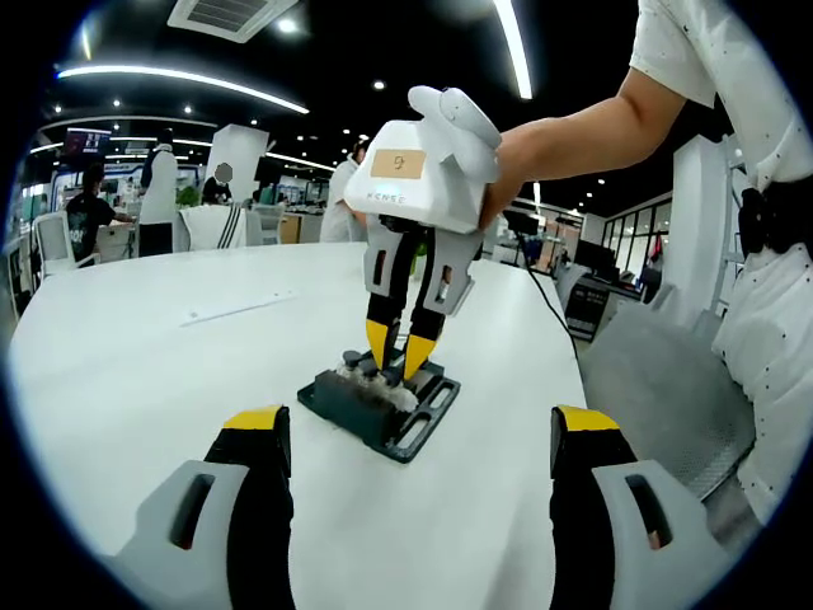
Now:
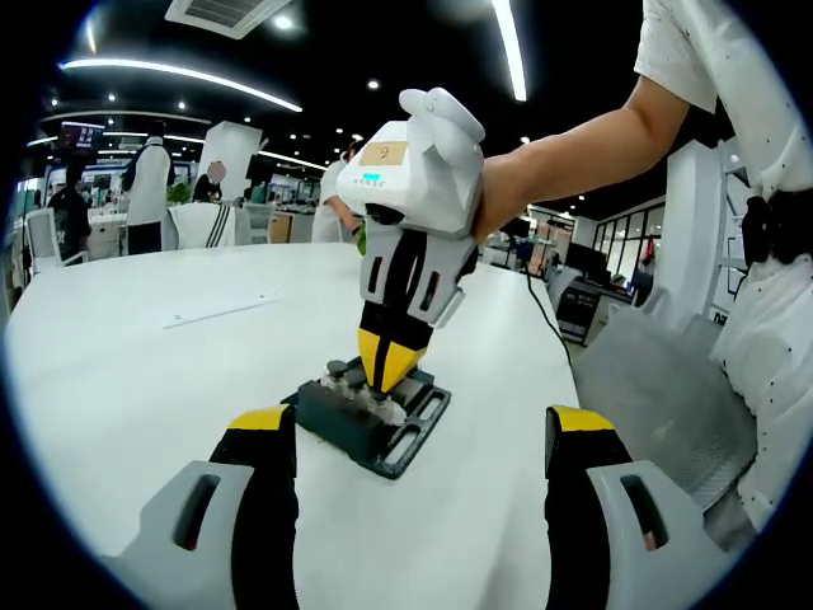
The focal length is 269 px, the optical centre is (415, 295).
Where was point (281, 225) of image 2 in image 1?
[290, 226]
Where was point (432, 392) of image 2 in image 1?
[442, 382]
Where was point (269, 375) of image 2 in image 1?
[285, 368]
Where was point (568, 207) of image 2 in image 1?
[576, 205]
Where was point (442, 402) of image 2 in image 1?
[452, 391]
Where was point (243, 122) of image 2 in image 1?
[249, 125]
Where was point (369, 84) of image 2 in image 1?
[374, 85]
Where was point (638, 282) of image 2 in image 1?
[646, 279]
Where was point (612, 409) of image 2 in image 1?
[618, 403]
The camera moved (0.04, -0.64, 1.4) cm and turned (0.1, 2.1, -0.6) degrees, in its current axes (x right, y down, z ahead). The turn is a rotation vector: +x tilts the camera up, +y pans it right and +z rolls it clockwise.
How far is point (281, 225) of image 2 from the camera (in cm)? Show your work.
In image 1: (290, 226)
Lens distortion: too large to triangulate
Depth by eye ≈ 322.4 cm
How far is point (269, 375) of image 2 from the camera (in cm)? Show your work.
In image 1: (285, 368)
Lens distortion: too large to triangulate
Depth by eye ≈ 28.0 cm
